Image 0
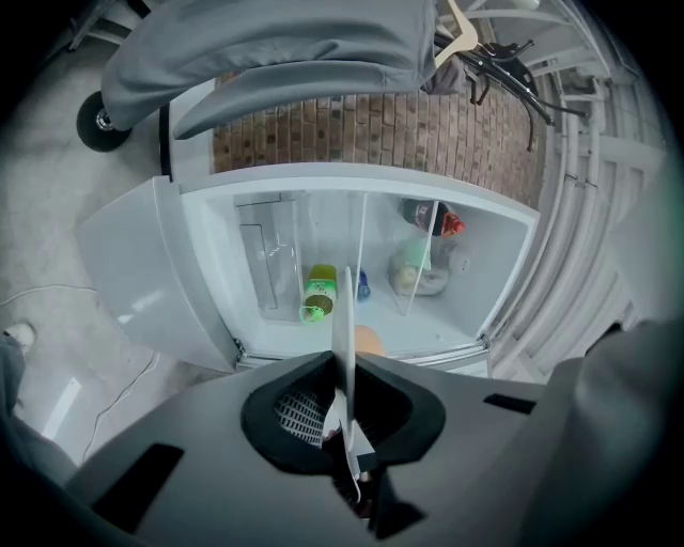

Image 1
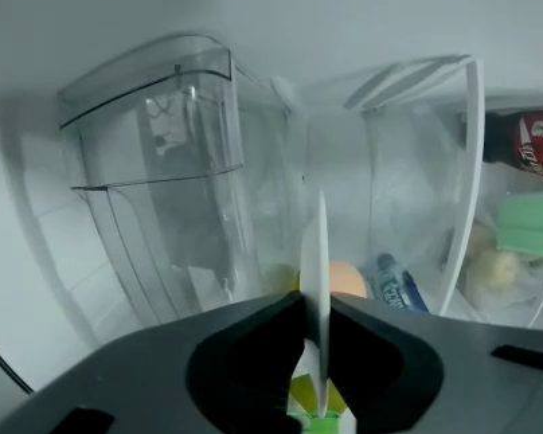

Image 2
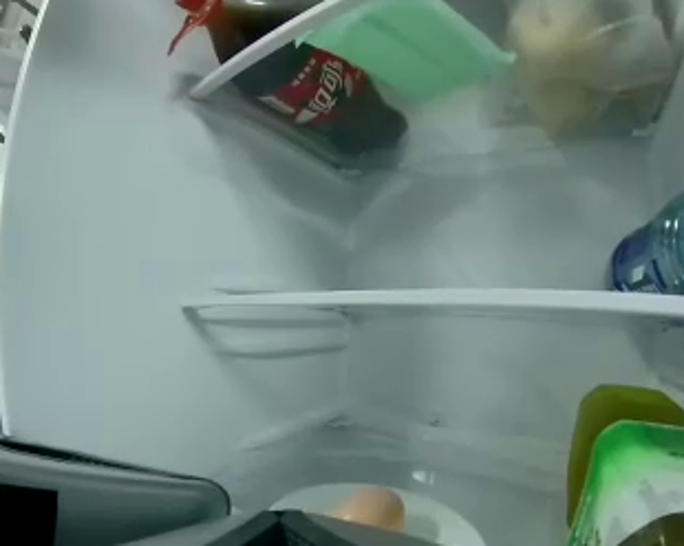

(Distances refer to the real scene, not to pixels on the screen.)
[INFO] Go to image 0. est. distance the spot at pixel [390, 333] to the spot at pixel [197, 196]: 24.1 inches
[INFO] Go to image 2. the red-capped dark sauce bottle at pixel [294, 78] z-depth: 11.7 inches
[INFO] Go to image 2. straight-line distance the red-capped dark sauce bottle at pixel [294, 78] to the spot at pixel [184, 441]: 13.7 inches
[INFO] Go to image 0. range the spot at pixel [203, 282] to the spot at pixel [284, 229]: 8.8 inches
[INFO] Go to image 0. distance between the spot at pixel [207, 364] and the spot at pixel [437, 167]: 48.8 inches
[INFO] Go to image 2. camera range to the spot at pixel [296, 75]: 11.6 inches
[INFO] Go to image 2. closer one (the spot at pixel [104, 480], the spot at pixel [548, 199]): the spot at pixel [104, 480]
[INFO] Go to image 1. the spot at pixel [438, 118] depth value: 11.5 inches
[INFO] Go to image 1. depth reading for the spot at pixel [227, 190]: 4.7 inches
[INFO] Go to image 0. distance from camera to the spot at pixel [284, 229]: 14.6 inches
